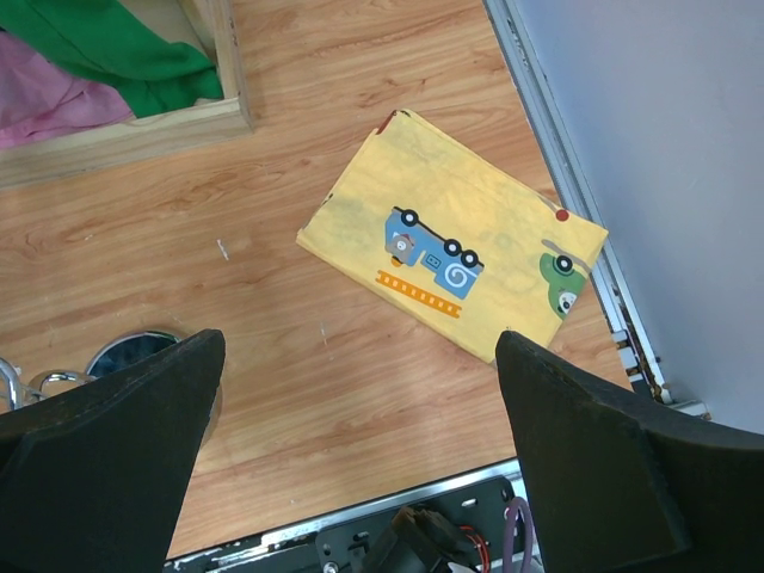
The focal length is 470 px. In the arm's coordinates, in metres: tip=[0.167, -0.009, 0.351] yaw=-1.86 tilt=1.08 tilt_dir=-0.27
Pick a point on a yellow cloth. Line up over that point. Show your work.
Yellow cloth: pixel (414, 191)
Going straight down, the gripper lands at: (381, 371)
Error right in the picture ≈ 0.037 m
Error up in the picture ≈ 0.192 m
Picture right, in the arm's axes = (cos(yaw), sin(yaw)) = (cos(-1.86), sin(-1.86)) = (-0.285, -0.958)
Picture up, in the arm's axes = (-sin(yaw), cos(yaw)) = (0.958, -0.285)
Move = error right × picture right + error up × picture up = 0.037 × (-0.285, -0.958) + 0.192 × (0.958, -0.285) = (0.173, -0.090) m
New position = tip + move = (0.167, -0.009) + (0.173, -0.090) = (0.340, -0.099) m
Distance to move = √(0.173² + (-0.090)²) = 0.195 m
Already lined up (within 0.02 m)? 0.195 ≥ 0.02, so no
